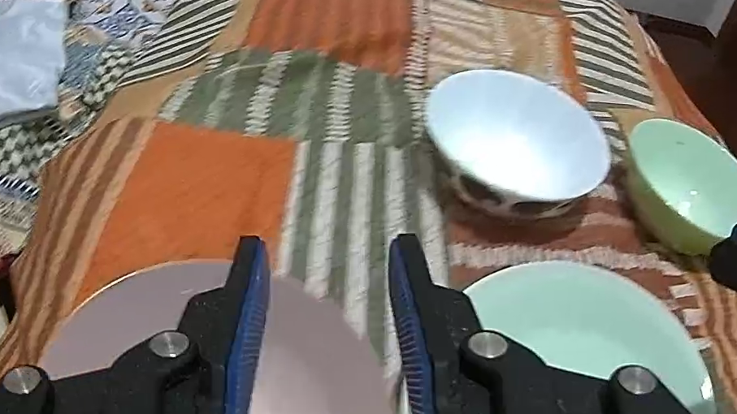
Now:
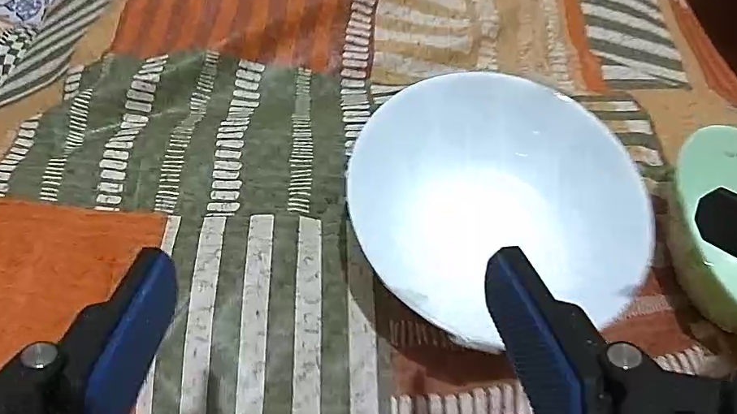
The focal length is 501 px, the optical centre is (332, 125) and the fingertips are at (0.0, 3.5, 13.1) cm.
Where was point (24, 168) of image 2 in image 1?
[188, 106]
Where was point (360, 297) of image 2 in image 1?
[427, 191]
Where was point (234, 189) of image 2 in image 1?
[344, 129]
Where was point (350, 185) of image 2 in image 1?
[420, 131]
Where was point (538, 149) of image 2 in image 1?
[537, 120]
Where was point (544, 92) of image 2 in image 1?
[546, 88]
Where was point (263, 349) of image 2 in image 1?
[367, 215]
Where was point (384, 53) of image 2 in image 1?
[435, 69]
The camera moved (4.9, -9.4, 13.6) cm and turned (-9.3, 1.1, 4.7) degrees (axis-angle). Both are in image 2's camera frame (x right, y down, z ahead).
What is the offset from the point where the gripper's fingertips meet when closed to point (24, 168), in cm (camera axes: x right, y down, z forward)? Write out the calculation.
Same point in image 1: (188, 106)
Lens distortion: too large to triangulate
Estimated depth ≈ 25.0 cm
Right of the camera ≈ -17.8 cm
Down from the camera ≈ 2.5 cm
Offset = (right, down, depth) − fingertips = (-17.8, 2.5, 25.0) − (0.0, 3.5, 13.1) = (-17.8, -1.0, 11.9) cm
Is that point where the fingertips would close? no
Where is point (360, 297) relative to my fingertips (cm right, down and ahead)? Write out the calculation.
Same point in image 1: (427, 191)
Lens distortion: small
Corrected for the turn = (427, 191) rotated by (9.3, -1.1, -4.7) degrees = (418, 102)
Disparity in y = 102 − 297 = -195 px
Pixels from centre = 102 − 125 = -23 px
Depth = (focal length × move down − pixels from centre × move ahead) ÷ disparity = (501 × (-9.4) − (-23) × 13.6) ÷ (-195) = (-4709.4 − (-312.8)) ÷ (-195) = -4396.6 ÷ (-195) = 22.5 cm
Right of the camera ≈ 1.3 cm
Down from the camera ≈ 8.1 cm
Offset = (right, down, depth) − fingertips = (1.3, 8.1, 22.5) − (0.0, 3.5, 13.1) = (1.3, 4.6, 9.4) cm
Is that point where the fingertips would close? no
